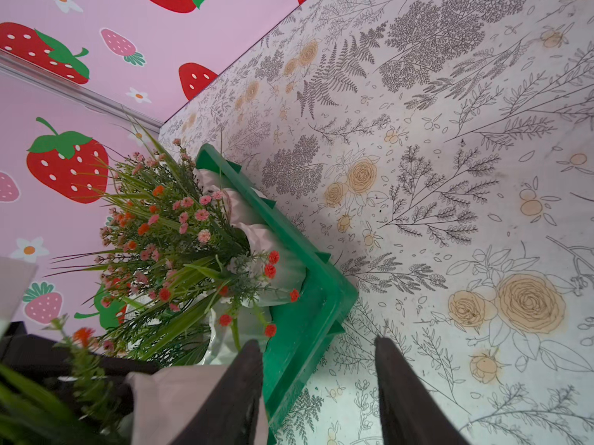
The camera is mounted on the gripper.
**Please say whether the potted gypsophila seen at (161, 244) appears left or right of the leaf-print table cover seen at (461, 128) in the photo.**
left

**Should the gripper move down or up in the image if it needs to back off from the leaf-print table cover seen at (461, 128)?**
down

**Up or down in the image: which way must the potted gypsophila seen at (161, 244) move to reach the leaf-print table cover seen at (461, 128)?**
up

